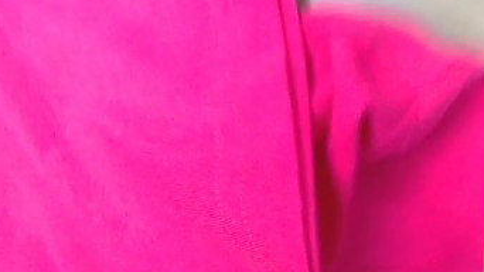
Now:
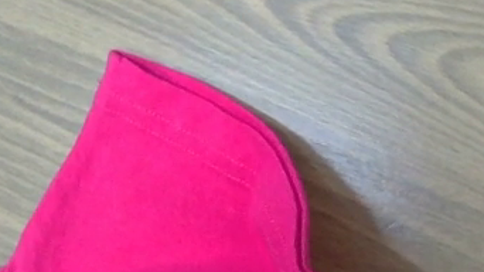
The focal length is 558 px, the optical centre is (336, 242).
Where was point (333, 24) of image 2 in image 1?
out of view
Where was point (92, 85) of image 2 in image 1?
out of view
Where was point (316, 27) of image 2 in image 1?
out of view
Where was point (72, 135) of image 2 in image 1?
out of view
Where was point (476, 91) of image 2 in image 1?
out of view
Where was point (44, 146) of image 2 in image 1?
out of view
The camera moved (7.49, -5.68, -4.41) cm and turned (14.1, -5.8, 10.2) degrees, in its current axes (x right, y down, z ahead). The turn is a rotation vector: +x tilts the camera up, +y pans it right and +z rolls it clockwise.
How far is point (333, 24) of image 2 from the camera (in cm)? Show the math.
Same point in image 1: out of view, so can't triangulate
Depth ~ 20.3 cm
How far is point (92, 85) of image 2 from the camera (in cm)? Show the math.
Same point in image 1: out of view, so can't triangulate
Depth ~ 23.1 cm
